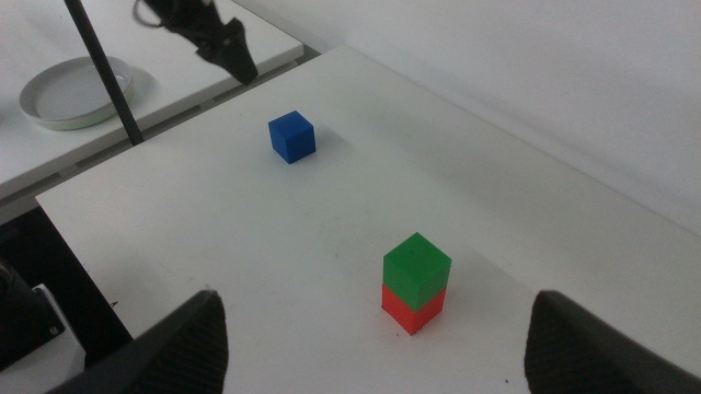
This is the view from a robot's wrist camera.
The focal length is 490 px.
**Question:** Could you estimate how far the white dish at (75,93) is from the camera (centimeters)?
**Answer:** Looks like 84.9 cm.

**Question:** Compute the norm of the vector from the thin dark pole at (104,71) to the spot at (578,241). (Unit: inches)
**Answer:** The distance is about 25.4 in.

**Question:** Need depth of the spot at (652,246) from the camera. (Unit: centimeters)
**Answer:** It's about 63.1 cm away.

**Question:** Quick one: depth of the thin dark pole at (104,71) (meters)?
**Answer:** Maybe 0.639 m.

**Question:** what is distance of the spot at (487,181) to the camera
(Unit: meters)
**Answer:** The depth is 0.710 m.

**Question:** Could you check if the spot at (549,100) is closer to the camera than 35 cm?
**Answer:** no

